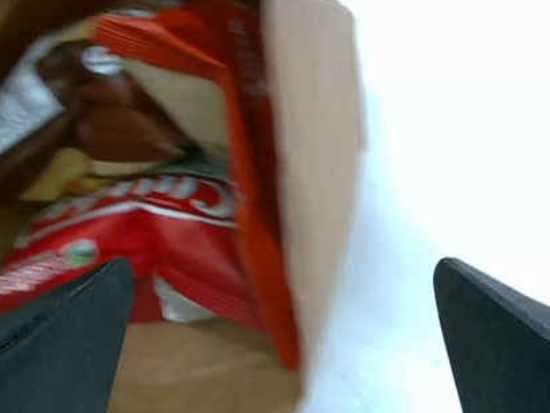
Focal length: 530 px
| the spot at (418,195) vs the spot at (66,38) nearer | the spot at (66,38) |
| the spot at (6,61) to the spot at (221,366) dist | 0.200 m |
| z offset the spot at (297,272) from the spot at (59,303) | 0.108 m |
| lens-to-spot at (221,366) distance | 0.270 m |
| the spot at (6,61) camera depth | 0.288 m |
